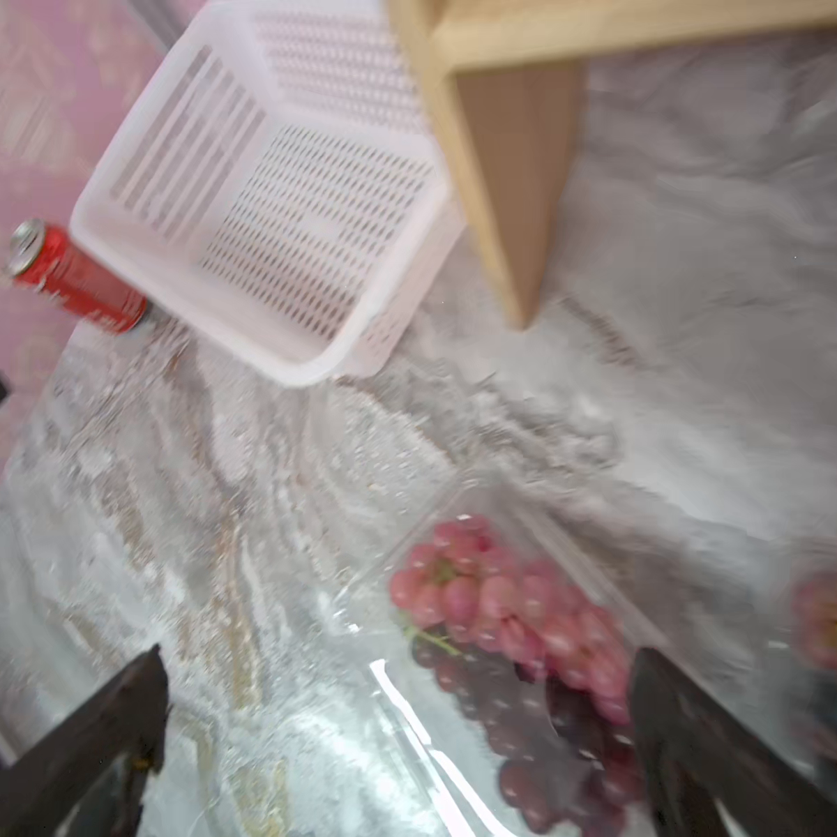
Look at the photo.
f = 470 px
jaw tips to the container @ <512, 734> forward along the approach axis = 7.3 centimetres
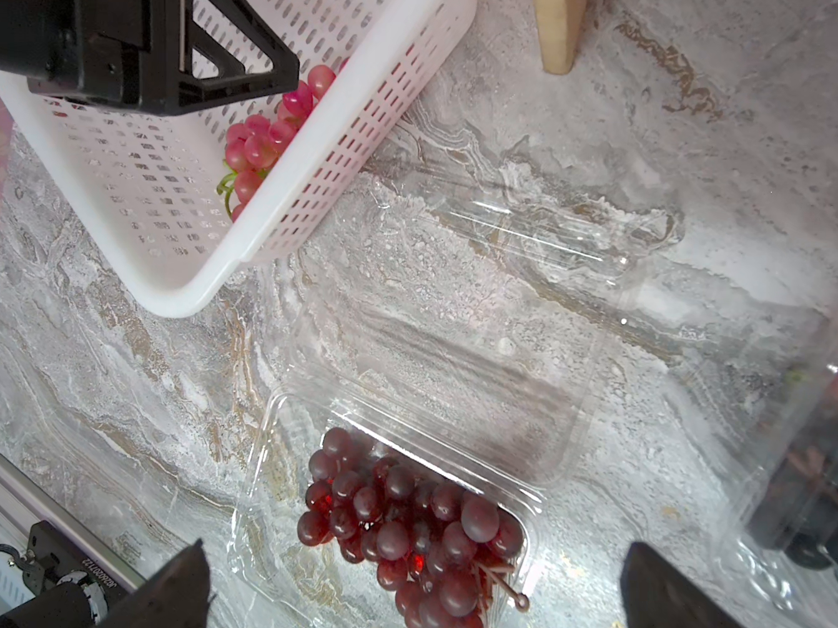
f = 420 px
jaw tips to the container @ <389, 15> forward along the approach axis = 13.4 centimetres
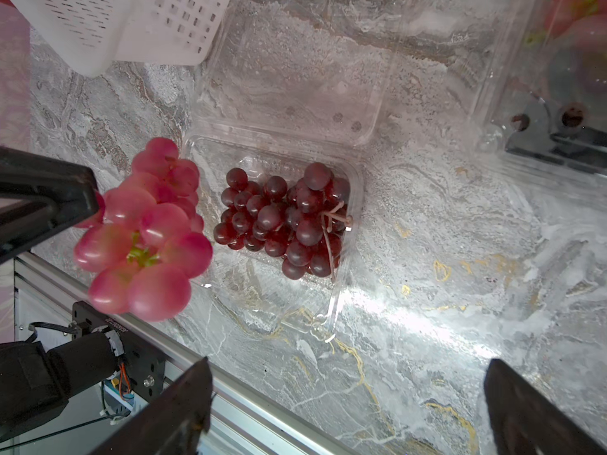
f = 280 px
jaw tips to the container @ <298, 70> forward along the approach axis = 22.4 centimetres
